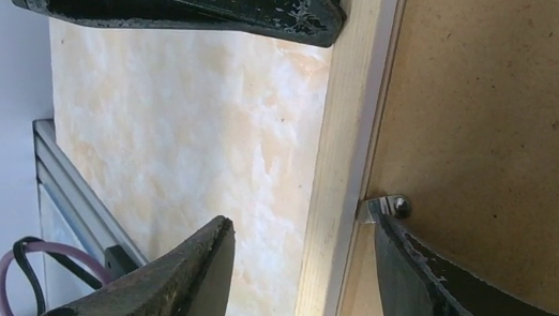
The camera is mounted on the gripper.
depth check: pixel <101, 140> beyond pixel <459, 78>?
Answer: yes
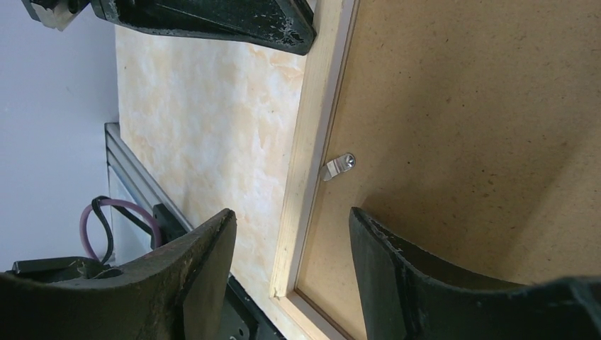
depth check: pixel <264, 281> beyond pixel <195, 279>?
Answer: yes
